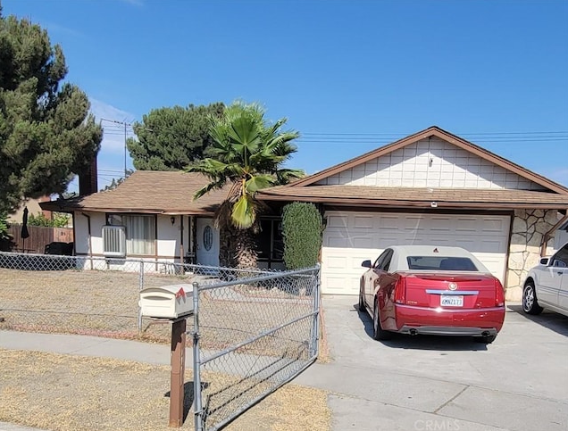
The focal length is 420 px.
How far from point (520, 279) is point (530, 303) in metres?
1.76

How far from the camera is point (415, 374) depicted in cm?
542

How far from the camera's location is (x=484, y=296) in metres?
5.92

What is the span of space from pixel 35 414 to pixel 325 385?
118 inches

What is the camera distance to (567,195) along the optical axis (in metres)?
10.8

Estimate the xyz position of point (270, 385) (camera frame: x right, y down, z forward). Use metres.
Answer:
(-0.16, 1.96, 4.83)

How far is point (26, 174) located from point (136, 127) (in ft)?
63.0

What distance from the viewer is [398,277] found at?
615 centimetres

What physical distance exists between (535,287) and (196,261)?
11122 millimetres

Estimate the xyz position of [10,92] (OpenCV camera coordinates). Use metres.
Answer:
(-9.15, -4.12, 14.01)

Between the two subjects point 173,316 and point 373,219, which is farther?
point 373,219

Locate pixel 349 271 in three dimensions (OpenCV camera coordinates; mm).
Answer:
(1758, 1506, 11217)

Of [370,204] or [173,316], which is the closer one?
[173,316]

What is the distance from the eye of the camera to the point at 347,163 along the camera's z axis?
1140cm

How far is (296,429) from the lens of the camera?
12.4 feet

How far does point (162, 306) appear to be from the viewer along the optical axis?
3433 millimetres

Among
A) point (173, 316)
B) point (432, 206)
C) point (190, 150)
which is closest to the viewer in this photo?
point (173, 316)

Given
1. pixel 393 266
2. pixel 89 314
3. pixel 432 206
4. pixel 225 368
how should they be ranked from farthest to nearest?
pixel 432 206 > pixel 89 314 > pixel 393 266 > pixel 225 368

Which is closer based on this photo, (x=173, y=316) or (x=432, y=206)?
(x=173, y=316)

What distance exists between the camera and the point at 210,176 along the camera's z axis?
12.4 meters

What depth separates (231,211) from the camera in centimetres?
1180

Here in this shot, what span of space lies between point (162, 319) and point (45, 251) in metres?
17.0

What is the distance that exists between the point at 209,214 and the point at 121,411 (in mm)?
10900
